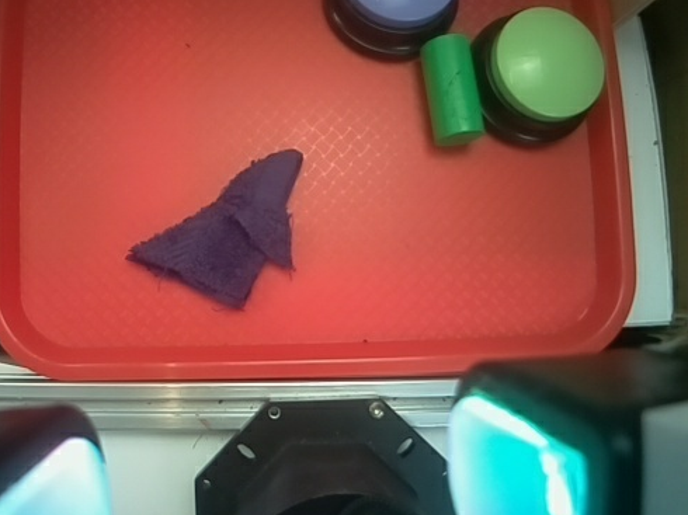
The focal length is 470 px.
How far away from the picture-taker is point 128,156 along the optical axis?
0.286 m

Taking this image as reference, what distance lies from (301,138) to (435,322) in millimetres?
147

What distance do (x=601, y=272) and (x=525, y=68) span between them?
5.64 inches

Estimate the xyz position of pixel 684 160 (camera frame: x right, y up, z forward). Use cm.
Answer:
(23.9, 6.8, 33.4)

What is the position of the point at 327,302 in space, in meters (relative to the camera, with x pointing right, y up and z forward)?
(-0.010, -0.029, 0.296)

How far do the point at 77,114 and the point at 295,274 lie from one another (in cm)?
17.8

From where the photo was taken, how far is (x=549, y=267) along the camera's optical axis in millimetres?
319

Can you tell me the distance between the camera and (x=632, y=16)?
32.1 centimetres

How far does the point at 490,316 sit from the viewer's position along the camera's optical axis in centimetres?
31.0

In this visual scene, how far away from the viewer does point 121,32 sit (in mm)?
291

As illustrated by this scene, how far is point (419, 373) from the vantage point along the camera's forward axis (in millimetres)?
296

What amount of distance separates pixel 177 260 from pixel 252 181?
6.8 centimetres

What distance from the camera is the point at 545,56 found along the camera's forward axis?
286 millimetres

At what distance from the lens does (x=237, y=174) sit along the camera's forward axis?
291mm

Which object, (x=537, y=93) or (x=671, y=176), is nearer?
(x=537, y=93)

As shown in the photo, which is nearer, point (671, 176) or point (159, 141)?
point (159, 141)

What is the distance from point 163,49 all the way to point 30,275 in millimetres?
172

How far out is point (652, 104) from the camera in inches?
13.46

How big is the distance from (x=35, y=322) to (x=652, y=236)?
419 mm

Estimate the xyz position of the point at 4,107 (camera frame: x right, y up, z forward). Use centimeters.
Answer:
(-21.8, 9.9, 26.9)

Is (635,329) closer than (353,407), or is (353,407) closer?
(353,407)
